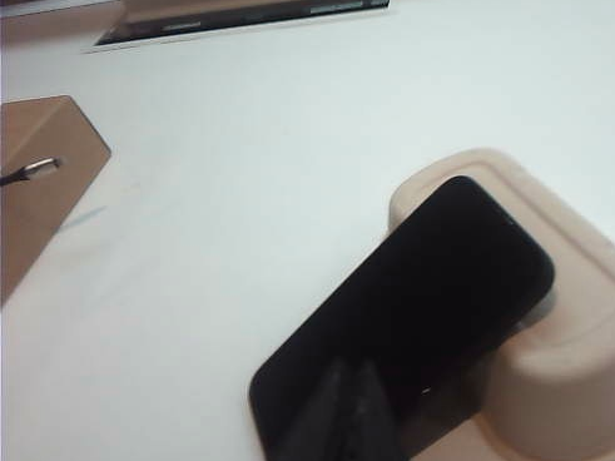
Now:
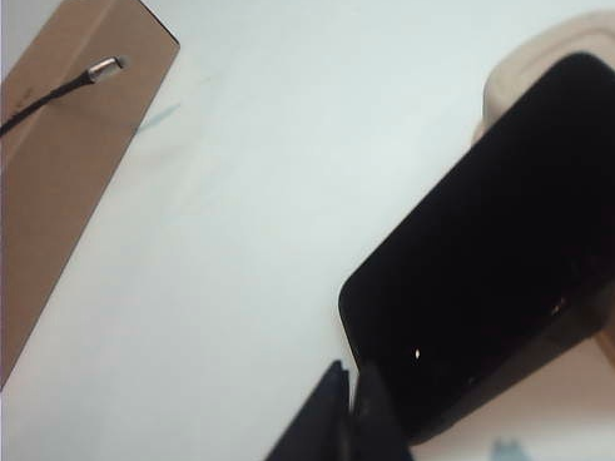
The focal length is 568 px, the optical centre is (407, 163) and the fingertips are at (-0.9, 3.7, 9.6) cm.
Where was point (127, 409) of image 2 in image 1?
out of view
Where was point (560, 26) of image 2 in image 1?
[451, 158]
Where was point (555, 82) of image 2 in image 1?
[442, 196]
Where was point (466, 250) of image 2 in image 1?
[368, 333]
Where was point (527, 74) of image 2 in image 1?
[424, 191]
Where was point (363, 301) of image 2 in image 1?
[274, 387]
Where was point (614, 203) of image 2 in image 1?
[483, 291]
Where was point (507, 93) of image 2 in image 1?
[407, 205]
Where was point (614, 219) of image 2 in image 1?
[483, 304]
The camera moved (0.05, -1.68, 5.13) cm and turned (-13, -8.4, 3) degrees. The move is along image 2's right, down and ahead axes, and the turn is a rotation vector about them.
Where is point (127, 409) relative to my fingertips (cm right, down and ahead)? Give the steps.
Match in image 1: out of view, so can't triangulate
Estimated depth ≈ 29.1 cm
Right of the camera = (x − centre x) × depth ÷ focal length = (127 − 407) × 29.1 ÷ 568 = -14.3 cm
Down from the camera = (y − centre y) × depth ÷ focal length = (409 − 163) × 29.1 ÷ 568 = 12.6 cm
From the fingertips = (right, down, depth) − fingertips = (-14.3, 12.6, 29.1) − (-0.9, 3.7, 9.6) = (-13.4, 8.9, 19.5) cm
If I closed now, would that point be between the fingertips? no
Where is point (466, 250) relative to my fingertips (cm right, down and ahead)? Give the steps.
Match in image 1: (368, 333)
Lens distortion: small
Without the rotation = (368, 333) rotated by (13, 8.4, -3) degrees = (457, 199)
Parallax in y = 199 − 250 = -51 px
Pixels from centre = 199 − 163 = 36 px
Depth = (focal length × move down − pixels from centre × move ahead) ÷ parallax = (568 × (-1.68) − 36 × 5.13) ÷ (-51) = (-954.24 − 184.68) ÷ (-51) = -1138.92 ÷ (-51) = 22.3 cm
Right of the camera = (x − centre x) × depth ÷ focal length = (466 − 407) × 22.3 ÷ 568 = 2.3 cm
Down from the camera = (y − centre y) × depth ÷ focal length = (250 − 163) × 22.3 ÷ 568 = 3.4 cm
From the fingertips = (right, down, depth) − fingertips = (2.3, 3.4, 22.3) − (-0.9, 3.7, 9.6) = (3.2, -0.3, 12.7) cm
If I closed now, would that point be between the fingertips? no
